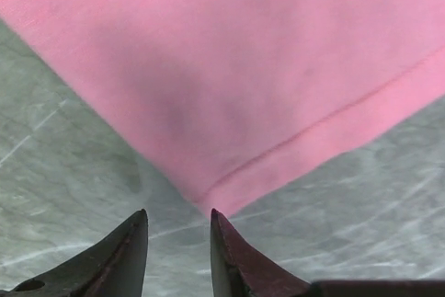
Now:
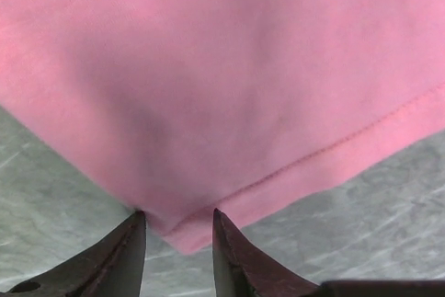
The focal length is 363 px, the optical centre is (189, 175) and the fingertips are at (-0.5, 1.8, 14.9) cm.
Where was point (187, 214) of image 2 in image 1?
[218, 177]
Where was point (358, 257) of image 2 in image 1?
[386, 230]
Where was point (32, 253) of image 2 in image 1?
[65, 222]
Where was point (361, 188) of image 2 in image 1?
[389, 150]
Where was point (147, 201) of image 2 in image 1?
[178, 164]
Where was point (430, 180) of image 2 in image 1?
out of view
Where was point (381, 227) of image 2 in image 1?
[409, 195]
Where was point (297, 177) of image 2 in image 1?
[324, 137]
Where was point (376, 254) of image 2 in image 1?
[405, 226]
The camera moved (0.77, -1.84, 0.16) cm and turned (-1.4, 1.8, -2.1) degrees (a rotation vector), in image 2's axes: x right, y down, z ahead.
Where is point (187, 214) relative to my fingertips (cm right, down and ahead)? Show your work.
In image 1: (218, 177)
Lens distortion: small
Corrected for the turn = (218, 177) rotated by (1.4, -1.8, 2.1) degrees = (207, 169)
Parallax in y = 169 - 214 = -45 px
Pixels from centre = 169 - 175 = -6 px
Depth = (focal length * move down - pixels from centre * move ahead) / parallax = (363 * (-1.84) - (-6) * 0.16) / (-45) = (-667.92 - (-0.96)) / (-45) = -666.96 / (-45) = 14.8 cm
Right of the camera = (x - centre x) * depth / focal length = (187 - 189) * 14.8 / 363 = -0.1 cm
Down from the camera = (y - centre y) * depth / focal length = (214 - 175) * 14.8 / 363 = 1.6 cm
Offset = (right, down, depth) - fingertips = (-0.1, 1.6, 14.8) - (-0.5, 1.8, 14.9) = (0.4, -0.2, -0.1) cm
Between the fingers? yes
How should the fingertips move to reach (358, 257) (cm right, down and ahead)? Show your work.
In image 1: (386, 230)
Lens distortion: small
Corrected for the turn = (386, 230) rotated by (1.4, -1.8, 2.1) degrees = (369, 227)
Parallax in y = 227 - 257 = -30 px
Pixels from centre = 227 - 175 = 52 px
Depth = (focal length * move down - pixels from centre * move ahead) / parallax = (363 * (-1.84) - 52 * 0.16) / (-30) = (-667.92 - 8.32) / (-30) = -676.24 / (-30) = 22.5 cm
Right of the camera = (x - centre x) * depth / focal length = (358 - 189) * 22.5 / 363 = 10.5 cm
Down from the camera = (y - centre y) * depth / focal length = (257 - 175) * 22.5 / 363 = 5.1 cm
Offset = (right, down, depth) - fingertips = (10.5, 5.1, 22.5) - (-0.5, 1.8, 14.9) = (11.0, 3.3, 7.6) cm
Between the fingers? no
